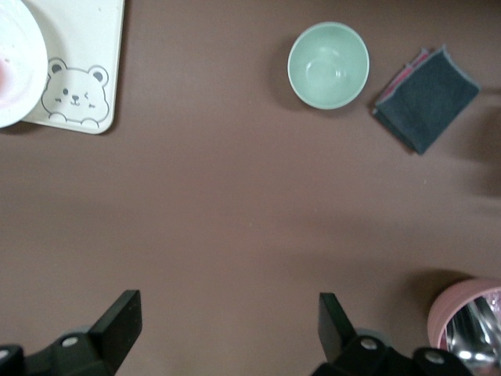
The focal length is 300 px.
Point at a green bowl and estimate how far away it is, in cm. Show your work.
Position in the image: (327, 66)
Endpoints: (328, 22), (328, 109)
Size in the image = 109 - 22 = 87 px
Physical size ~ 12.9 cm
Distance = focal length * physical size / size in the image = 300 * 12.9 / 87 = 44.5 cm
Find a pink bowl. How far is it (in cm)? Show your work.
Position in the image: (462, 293)
Endpoints: (429, 337), (481, 279)
Size in the image = sqrt((481 - 429)**2 + (337 - 279)**2) = 78 px
Physical size ~ 13.2 cm
Distance = focal length * physical size / size in the image = 300 * 13.2 / 78 = 50.8 cm
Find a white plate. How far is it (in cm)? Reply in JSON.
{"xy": [23, 52], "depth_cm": 49.6}
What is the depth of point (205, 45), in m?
0.492
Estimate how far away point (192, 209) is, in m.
0.539
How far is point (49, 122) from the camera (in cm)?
51.5
